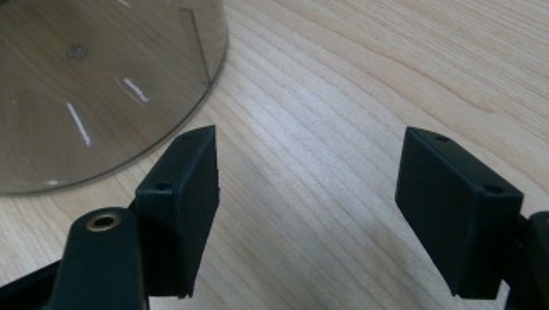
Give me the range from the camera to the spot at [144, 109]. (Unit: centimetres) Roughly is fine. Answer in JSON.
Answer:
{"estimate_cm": 14}
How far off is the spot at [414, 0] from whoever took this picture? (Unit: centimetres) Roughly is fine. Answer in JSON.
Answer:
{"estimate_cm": 17}
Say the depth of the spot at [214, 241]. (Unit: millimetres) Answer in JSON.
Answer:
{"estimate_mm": 123}
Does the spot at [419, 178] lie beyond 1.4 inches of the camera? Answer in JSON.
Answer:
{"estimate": true}
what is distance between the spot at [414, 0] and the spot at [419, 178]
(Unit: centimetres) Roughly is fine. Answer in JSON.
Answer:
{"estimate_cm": 12}
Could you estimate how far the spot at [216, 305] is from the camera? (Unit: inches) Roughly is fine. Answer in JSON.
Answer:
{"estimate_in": 4}
